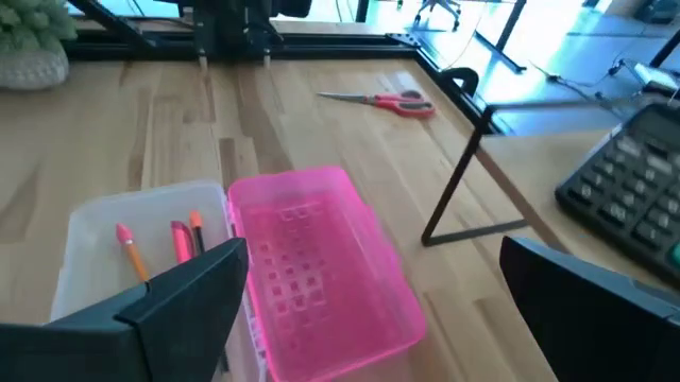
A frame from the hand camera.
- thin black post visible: Yes
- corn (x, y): Not in the image
